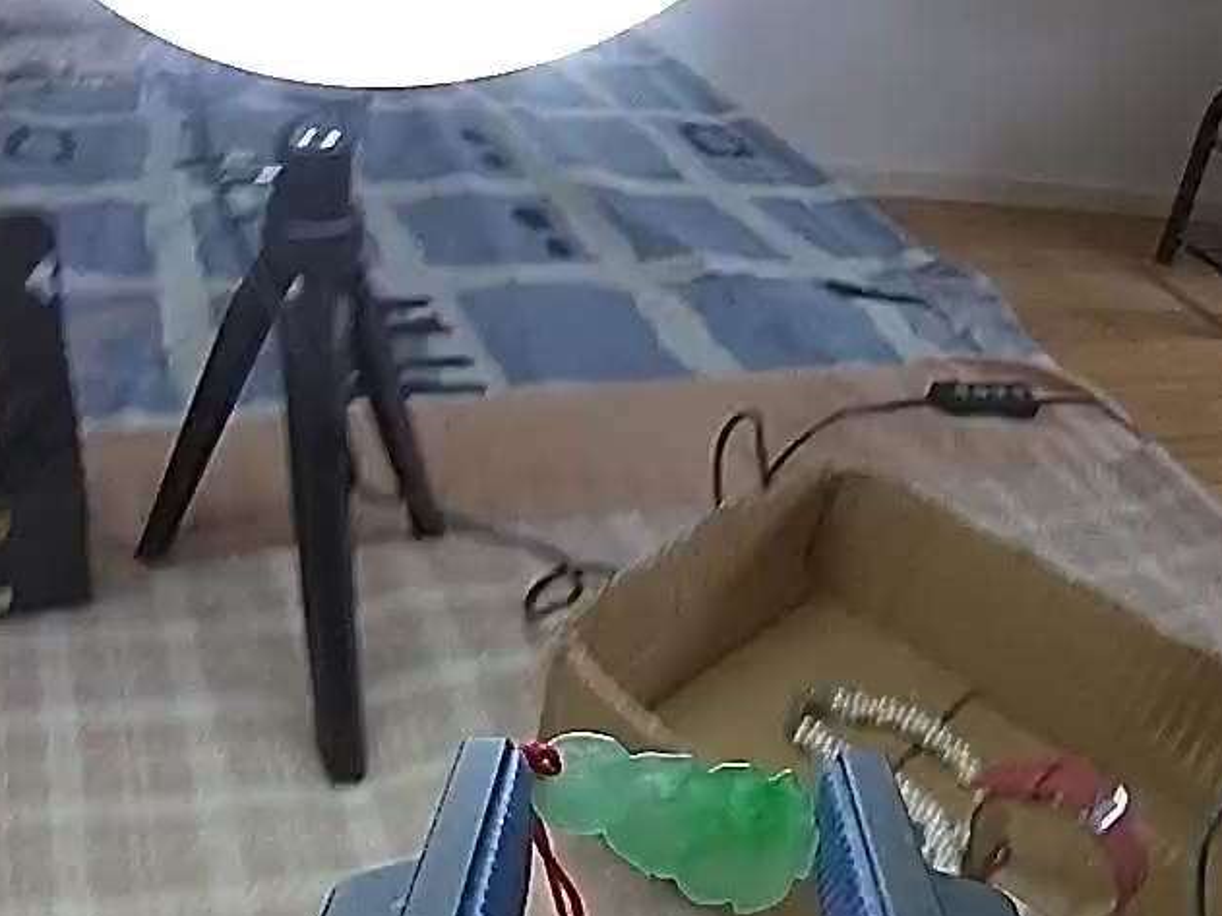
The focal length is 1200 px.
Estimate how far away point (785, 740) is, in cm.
41.1
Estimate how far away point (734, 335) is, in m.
0.709
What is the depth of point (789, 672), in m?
0.443
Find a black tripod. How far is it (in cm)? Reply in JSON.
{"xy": [299, 289], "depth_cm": 34.6}
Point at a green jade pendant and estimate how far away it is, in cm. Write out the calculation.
Location: (731, 831)
Endpoints: (663, 881), (688, 755)
Span in pixels = sqrt((688 - 663)^2 + (881 - 755)^2) = 128 px
Actual span: about 1.3 cm
Depth = focal length * actual span / span in pixels = 1200 * 1.3 / 128 = 12.2 cm
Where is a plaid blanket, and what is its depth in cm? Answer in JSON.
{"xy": [41, 876], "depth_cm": 30.6}
